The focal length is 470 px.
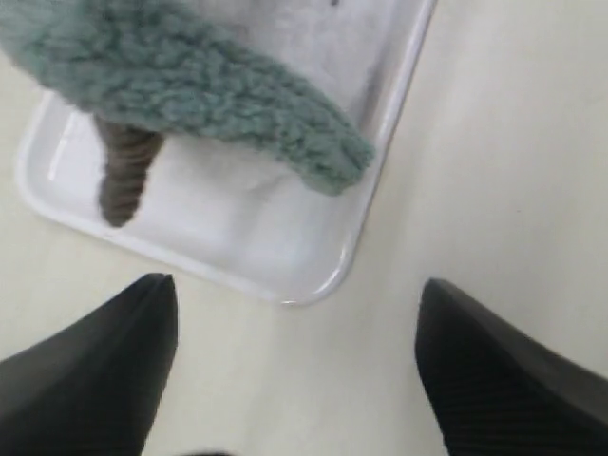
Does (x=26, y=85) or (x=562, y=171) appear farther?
(x=26, y=85)

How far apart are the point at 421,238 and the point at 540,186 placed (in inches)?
2.33

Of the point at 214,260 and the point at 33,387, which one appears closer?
the point at 33,387

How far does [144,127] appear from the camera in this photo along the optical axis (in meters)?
0.14

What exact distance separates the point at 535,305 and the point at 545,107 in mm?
93

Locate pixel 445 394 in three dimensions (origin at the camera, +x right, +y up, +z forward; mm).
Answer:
(30, -39, 98)

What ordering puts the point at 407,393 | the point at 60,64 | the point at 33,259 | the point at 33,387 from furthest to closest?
the point at 33,259 → the point at 407,393 → the point at 60,64 → the point at 33,387

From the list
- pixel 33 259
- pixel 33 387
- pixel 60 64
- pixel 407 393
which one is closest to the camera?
pixel 33 387

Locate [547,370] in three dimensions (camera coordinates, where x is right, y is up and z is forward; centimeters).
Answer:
(4.0, -2.7, 7.7)

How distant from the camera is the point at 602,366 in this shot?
203mm

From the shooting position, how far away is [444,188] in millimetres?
228

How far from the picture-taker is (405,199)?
23.1 centimetres

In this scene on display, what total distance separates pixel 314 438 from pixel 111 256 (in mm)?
140

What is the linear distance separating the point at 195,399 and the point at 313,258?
0.09 metres

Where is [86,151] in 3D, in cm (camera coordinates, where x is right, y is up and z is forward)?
(-12.2, 3.1, 26.7)

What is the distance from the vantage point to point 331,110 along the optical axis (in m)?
0.15

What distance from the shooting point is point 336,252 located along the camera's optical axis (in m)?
0.23

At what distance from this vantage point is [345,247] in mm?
232

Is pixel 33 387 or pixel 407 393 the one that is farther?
pixel 407 393

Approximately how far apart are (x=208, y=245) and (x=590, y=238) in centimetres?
18.2

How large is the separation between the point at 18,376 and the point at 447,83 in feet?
0.72

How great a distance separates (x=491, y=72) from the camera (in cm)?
23.3

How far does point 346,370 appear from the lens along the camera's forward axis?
0.22 meters
